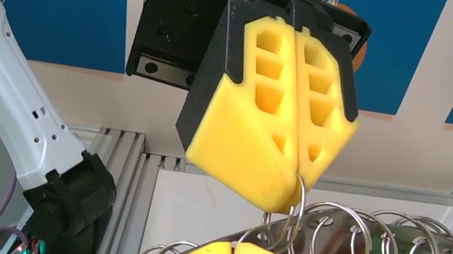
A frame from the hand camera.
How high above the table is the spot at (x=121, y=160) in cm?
0.0

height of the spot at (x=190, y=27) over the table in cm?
37.3

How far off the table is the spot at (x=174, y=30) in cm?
37.0

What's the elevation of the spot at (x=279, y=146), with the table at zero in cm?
36.1

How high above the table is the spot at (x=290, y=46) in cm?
38.1

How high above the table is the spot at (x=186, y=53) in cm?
36.1

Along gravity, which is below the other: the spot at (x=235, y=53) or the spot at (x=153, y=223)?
spot at (x=153, y=223)

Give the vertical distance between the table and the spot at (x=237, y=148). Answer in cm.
35.8

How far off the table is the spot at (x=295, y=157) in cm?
36.1

